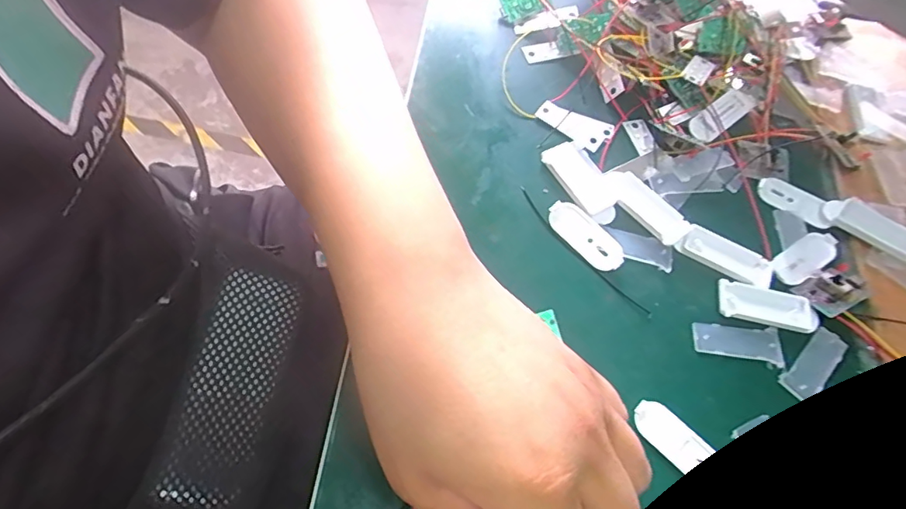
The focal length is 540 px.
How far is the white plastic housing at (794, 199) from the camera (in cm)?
34.7
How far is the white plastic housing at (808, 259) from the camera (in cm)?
32.9
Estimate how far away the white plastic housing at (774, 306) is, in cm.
30.8
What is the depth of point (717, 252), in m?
0.316
